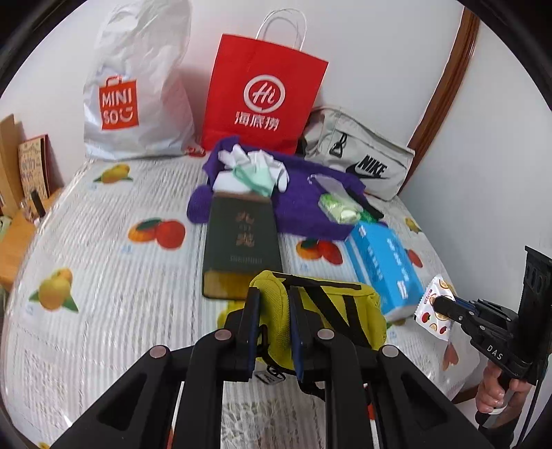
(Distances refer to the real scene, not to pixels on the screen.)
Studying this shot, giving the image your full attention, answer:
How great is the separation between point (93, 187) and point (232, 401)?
39.2 cm

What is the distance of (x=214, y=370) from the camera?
58 mm

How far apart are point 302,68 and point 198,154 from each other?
0.293 meters

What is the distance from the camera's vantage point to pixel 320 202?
40.5cm

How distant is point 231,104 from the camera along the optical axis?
37.1 cm

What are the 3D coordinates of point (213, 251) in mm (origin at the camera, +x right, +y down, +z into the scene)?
(-57, 11, 199)

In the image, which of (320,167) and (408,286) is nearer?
(408,286)

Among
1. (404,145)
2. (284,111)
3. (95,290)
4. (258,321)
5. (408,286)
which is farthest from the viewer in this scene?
(404,145)

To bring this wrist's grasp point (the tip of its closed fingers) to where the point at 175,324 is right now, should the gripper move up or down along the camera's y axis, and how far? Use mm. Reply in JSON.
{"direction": "down", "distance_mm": 55}

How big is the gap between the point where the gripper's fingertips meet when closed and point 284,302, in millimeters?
22

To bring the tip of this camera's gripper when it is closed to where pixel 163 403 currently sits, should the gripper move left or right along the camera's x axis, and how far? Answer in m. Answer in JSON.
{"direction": "left", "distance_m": 0.036}

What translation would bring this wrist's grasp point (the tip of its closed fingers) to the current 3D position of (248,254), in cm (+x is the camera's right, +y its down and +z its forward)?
(-2.3, -2.1, 7.8)

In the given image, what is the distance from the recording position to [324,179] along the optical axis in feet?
1.430

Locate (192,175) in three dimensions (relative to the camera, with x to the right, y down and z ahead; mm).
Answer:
(-150, -120, 365)

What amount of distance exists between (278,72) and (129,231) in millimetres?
397

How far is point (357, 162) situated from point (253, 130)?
0.266 metres

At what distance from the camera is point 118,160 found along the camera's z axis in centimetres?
33.1

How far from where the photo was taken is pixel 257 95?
14.31 inches

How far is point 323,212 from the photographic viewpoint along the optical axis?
15.71 inches

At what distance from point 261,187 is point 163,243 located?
161 mm

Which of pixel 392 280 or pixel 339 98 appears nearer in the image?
pixel 392 280

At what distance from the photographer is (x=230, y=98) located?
1.182 feet

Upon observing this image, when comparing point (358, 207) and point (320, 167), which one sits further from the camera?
point (320, 167)

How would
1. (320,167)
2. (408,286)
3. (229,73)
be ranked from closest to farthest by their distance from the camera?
(408,286), (229,73), (320,167)

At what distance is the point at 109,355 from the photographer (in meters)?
0.143

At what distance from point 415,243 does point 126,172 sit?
681 mm

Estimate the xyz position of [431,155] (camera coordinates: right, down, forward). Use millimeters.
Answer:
(601, -317, 587)
